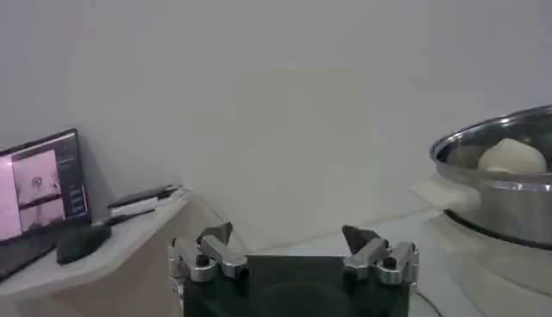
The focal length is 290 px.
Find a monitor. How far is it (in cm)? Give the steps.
Location: (43, 190)
Opposite edges: (31, 142), (45, 229)
Apparent size = sqrt((45 - 31)^2 + (229 - 142)^2) = 88 px
Real size: about 23.7 cm
Distance = focal length * real size / apparent size = 290 * 23.7 / 88 = 78.1 cm
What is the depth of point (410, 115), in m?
0.638
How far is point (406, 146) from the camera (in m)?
0.654
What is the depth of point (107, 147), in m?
0.753
